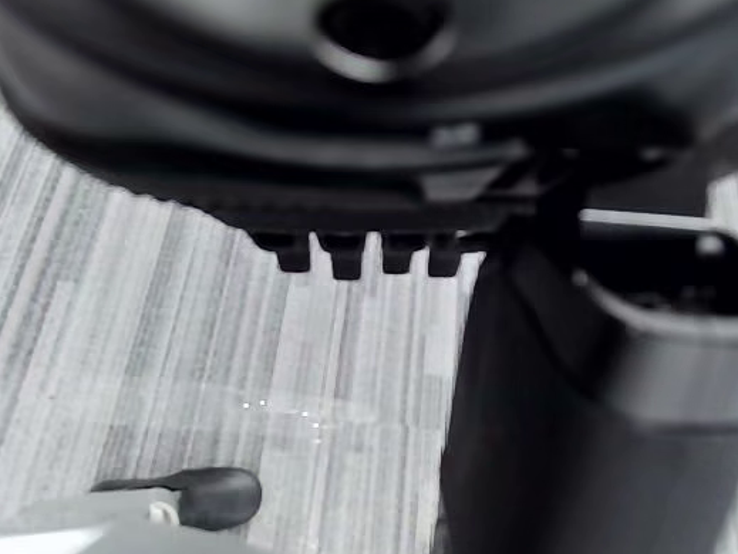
**Could you work out the distance between the surface at <86, 435> and the surface at <158, 435>?**
8.3 centimetres.

**Estimate the distance from the camera to the surface at <172, 391>.**
54.6 centimetres.

**Camera distance of the surface at <158, 435>?**
52.8 centimetres.

**Need depth of the surface at <150, 280> from the camera.**
58.2 centimetres.

**Next, the distance between the surface at <101, 381> and the surface at <172, 391>.**
8.6 centimetres.

**What depth would a depth sensor at the camera report for the surface at <86, 435>?**
51.4 centimetres.

